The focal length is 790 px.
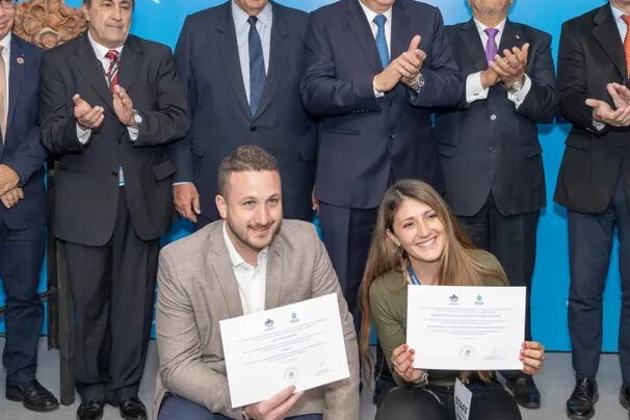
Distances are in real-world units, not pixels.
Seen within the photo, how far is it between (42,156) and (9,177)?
6.9 inches

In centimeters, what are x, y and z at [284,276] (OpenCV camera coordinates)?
(-11, 23, 282)

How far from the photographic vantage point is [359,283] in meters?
3.78

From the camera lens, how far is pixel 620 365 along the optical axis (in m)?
4.20

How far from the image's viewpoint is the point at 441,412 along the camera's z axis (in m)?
2.89

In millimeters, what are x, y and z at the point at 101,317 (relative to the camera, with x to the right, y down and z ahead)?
(-1001, 501, 3773)

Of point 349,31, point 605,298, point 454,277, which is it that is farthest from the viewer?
point 605,298

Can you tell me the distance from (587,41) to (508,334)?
1.69 metres

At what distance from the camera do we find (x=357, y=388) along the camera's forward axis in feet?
9.02

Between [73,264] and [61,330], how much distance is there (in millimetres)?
345

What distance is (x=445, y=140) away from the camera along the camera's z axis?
3799 millimetres

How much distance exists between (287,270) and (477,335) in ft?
2.28

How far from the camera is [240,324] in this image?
246 cm

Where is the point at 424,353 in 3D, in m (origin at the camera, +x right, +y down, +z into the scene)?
(0.37, 0.48, 2.67)

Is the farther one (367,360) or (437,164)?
(437,164)

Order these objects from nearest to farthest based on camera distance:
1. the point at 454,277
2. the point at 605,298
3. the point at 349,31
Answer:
the point at 454,277 → the point at 349,31 → the point at 605,298

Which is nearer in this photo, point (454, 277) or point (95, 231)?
point (454, 277)

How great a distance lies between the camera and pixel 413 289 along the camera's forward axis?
2624 mm

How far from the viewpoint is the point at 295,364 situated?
2559 millimetres

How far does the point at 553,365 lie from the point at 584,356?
66cm

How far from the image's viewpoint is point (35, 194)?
384 cm

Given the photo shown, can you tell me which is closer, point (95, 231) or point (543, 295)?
point (95, 231)

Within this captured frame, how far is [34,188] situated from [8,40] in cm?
71
